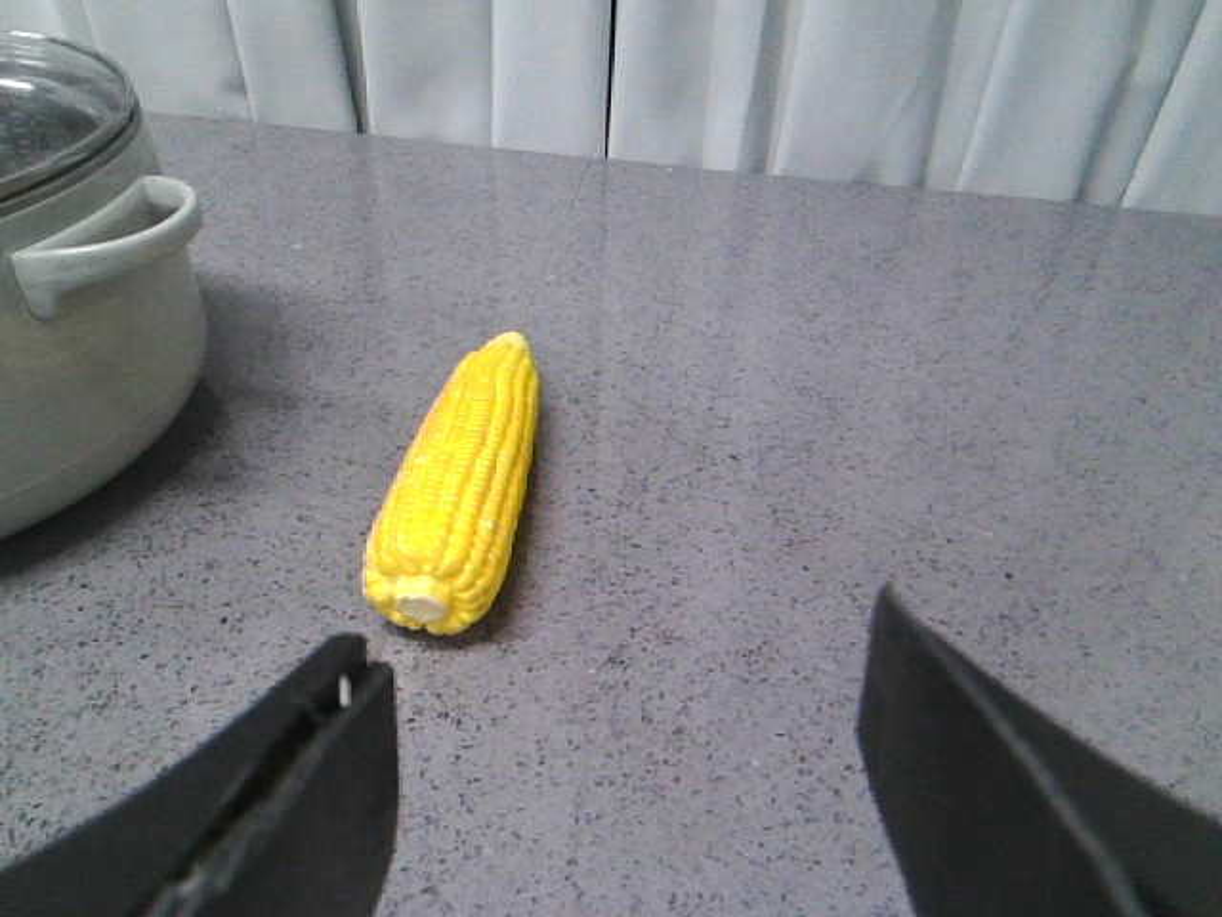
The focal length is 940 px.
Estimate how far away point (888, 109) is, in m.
0.679
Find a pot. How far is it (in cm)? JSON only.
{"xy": [104, 333], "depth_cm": 35.1}
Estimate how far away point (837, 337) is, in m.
0.535
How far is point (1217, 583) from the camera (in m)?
0.391
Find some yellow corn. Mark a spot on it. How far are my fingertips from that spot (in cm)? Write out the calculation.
Where the fingertips would meet: pixel (629, 694), depth ≈ 11.7 cm
Yellow corn: pixel (440, 545), depth ≈ 32.2 cm
Forward = object depth - fingertip depth = 32.2 - 11.7 = 20.5 cm
Right of the fingertips ≈ -6.0 cm
Down from the fingertips ≈ 0.5 cm
Straight-line distance = sqrt(forward^2 + right^2 + down^2) = sqrt(20.5^2 + (-6.0)^2 + 0.5^2) = 21.4 cm
